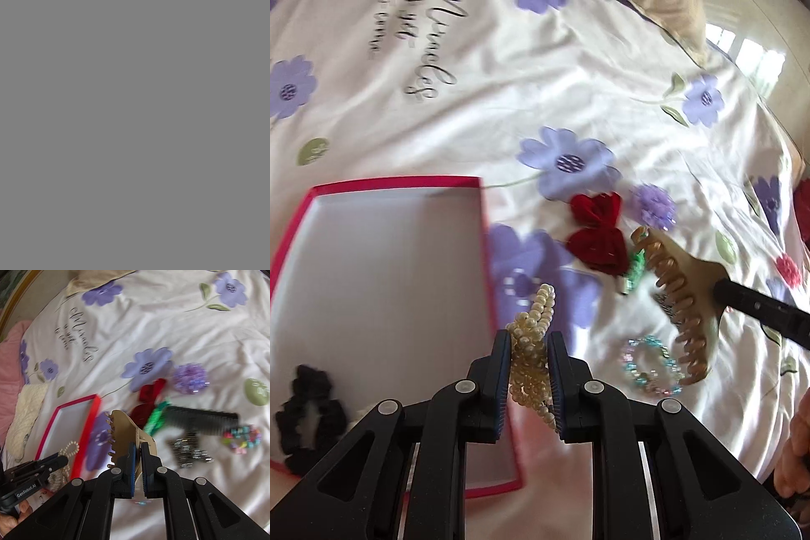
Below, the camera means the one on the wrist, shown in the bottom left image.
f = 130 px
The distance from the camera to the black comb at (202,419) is 20.0 centimetres.
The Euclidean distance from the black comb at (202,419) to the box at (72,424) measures 35.4 centimetres.
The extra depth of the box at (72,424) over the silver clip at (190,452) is 18.4 centimetres.
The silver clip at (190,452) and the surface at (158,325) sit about 40.4 centimetres from each other.
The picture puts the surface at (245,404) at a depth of 16.7 centimetres.
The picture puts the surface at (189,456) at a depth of 17.3 centimetres.
